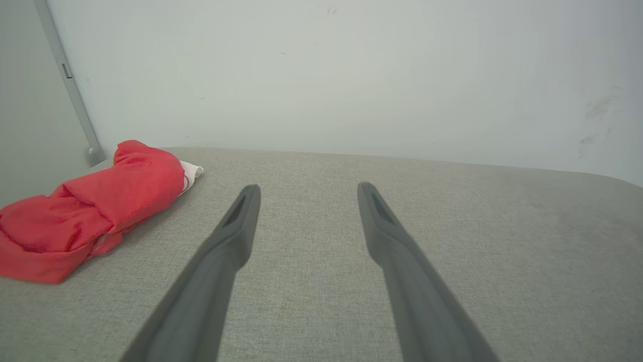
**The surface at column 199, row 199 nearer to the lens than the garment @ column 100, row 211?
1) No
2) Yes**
1

